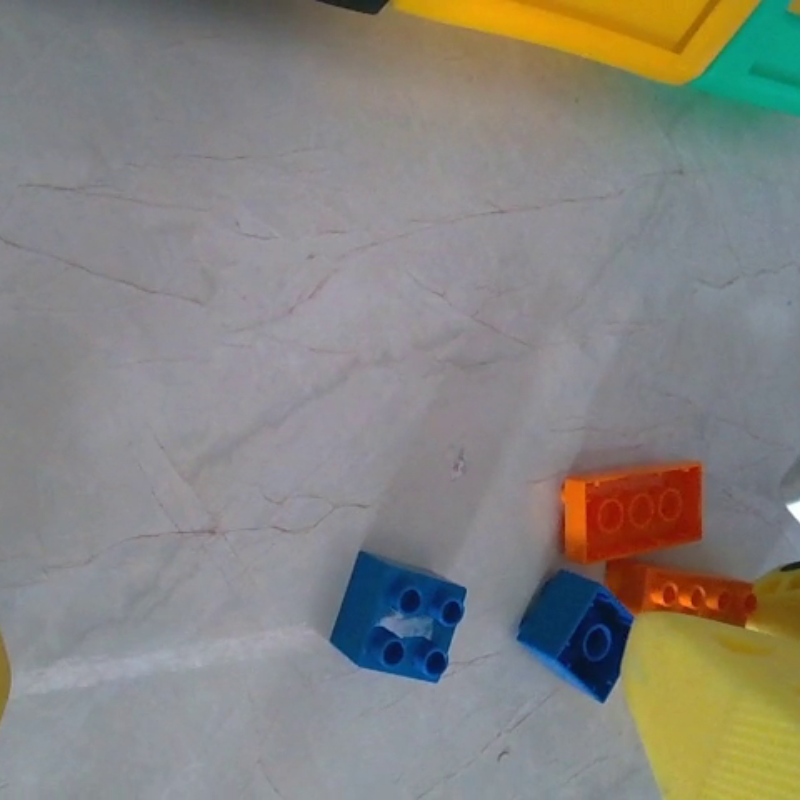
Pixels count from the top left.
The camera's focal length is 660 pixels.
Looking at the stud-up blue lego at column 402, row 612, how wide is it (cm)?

3.7

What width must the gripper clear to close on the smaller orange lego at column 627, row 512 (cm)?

3.2

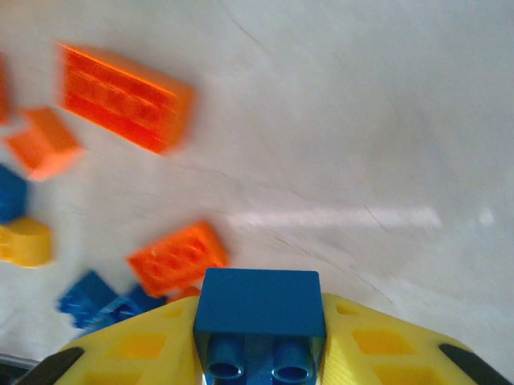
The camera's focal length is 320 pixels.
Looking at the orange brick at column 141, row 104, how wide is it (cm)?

3.5

